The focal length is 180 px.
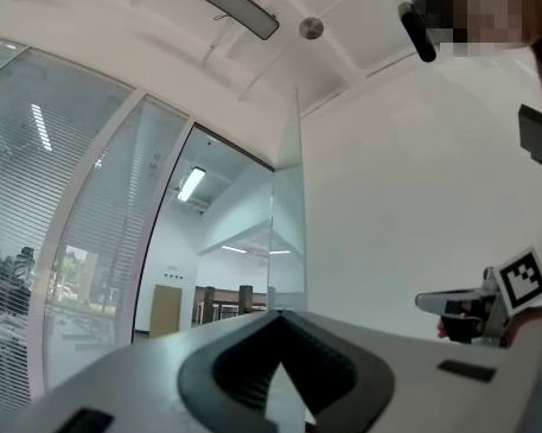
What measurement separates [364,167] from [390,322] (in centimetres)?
120.7

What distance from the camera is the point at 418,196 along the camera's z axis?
0.983 meters

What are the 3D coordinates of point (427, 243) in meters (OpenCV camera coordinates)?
(0.945, 0.161, 0.856)

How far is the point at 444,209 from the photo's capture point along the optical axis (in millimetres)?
824

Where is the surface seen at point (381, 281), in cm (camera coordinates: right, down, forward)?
(71.4, 42.5, 100.2)

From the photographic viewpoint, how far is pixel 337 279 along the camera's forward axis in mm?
1248

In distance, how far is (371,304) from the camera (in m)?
0.994

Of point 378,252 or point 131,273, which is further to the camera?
point 378,252

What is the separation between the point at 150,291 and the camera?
3.414 m

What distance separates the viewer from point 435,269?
0.769 m

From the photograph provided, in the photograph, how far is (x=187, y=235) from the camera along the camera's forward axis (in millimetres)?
4454

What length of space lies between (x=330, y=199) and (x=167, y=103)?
1567mm

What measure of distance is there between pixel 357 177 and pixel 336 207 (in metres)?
0.320

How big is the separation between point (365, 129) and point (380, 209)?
0.891m

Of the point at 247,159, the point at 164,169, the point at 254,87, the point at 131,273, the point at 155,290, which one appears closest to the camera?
the point at 131,273

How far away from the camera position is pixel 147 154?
993 mm

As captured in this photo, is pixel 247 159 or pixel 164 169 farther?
pixel 247 159

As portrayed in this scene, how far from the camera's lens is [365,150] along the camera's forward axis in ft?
4.770

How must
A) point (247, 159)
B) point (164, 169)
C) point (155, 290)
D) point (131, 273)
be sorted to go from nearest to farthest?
1. point (131, 273)
2. point (164, 169)
3. point (247, 159)
4. point (155, 290)

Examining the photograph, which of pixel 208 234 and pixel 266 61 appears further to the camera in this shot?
pixel 208 234

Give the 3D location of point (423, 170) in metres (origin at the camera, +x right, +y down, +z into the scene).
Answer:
(1.063, -0.335, 0.992)

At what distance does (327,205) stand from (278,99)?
6.062ft

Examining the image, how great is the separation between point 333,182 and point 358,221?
1.618 feet
